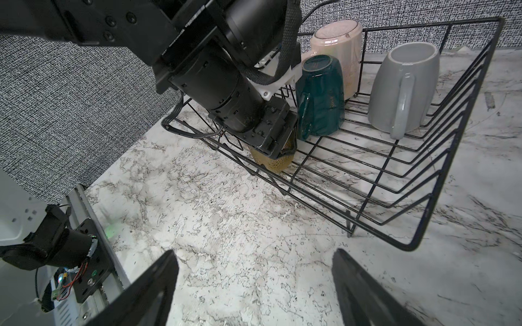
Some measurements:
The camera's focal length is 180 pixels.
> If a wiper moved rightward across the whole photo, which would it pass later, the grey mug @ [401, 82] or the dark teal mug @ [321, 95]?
the grey mug
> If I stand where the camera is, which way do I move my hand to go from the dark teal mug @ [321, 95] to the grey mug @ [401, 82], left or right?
right
